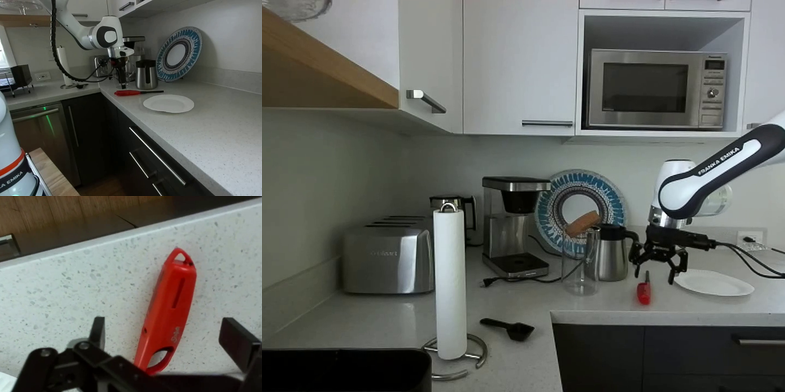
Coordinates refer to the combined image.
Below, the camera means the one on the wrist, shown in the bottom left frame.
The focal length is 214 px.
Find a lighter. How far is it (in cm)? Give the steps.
Location: (171, 306)
Edges: (148, 306), (187, 318)
Size in pixels = √((187 - 148)² + (318 - 306)²) = 41 px
Real size ≈ 3.9 cm
Depth = focal length · real size / size in pixels = 214 · 3.9 / 41 = 20.4 cm
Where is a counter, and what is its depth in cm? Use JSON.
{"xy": [50, 292], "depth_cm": 20.4}
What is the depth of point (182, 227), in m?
0.194
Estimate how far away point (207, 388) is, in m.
0.087
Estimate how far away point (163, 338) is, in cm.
21.2
